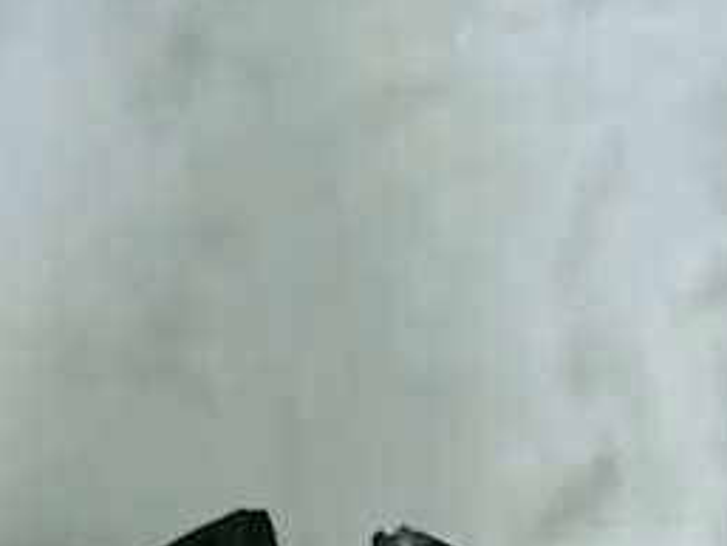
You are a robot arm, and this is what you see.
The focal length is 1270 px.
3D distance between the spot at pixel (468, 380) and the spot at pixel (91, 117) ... 7.3cm.
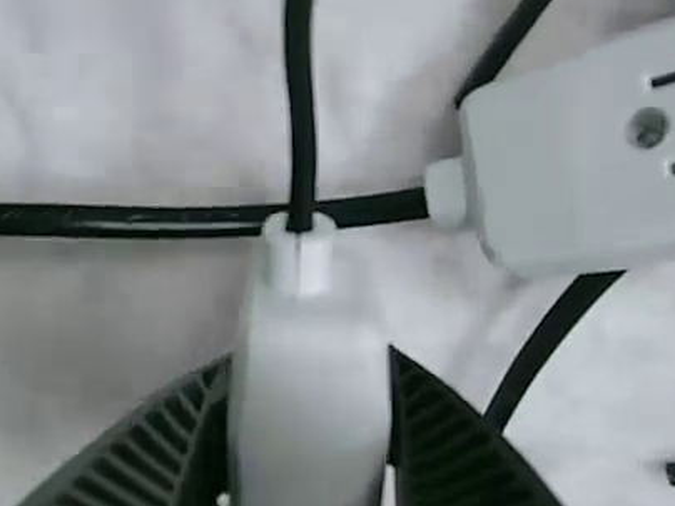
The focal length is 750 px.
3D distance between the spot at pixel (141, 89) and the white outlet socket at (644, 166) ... 8.0cm.
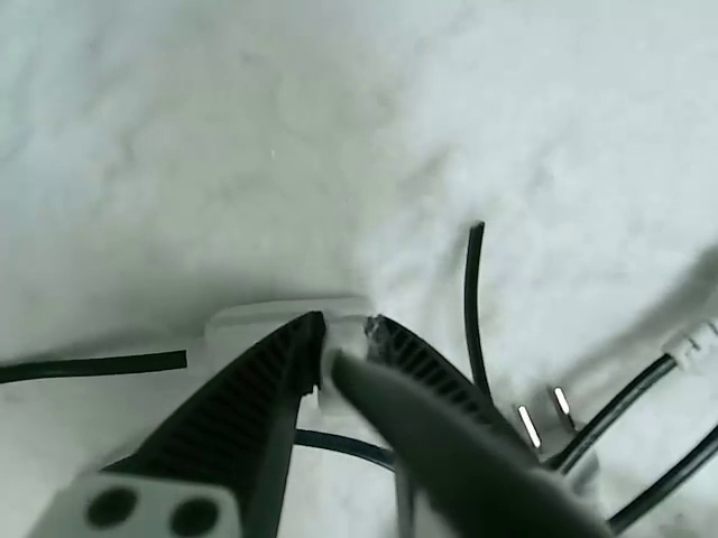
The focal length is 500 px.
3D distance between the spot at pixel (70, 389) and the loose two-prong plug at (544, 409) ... 13.6cm.
